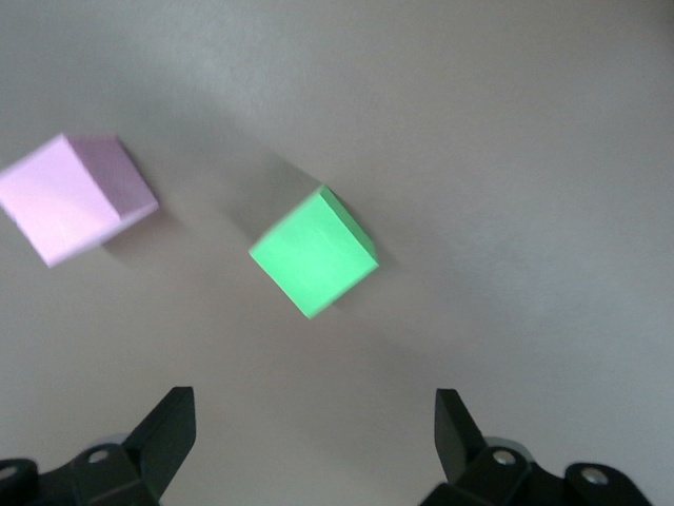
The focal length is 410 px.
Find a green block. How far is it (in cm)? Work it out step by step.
Position in the image: (317, 252)
Endpoints: (285, 216), (346, 291)
Apparent span = sqrt((346 - 285)^2 + (291 - 216)^2) = 97 px
Actual span: about 6.4 cm
Distance = focal length * actual span / apparent span = 410 * 6.4 / 97 = 27.1 cm
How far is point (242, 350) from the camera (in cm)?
35.5
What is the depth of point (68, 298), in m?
0.342
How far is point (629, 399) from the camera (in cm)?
36.6
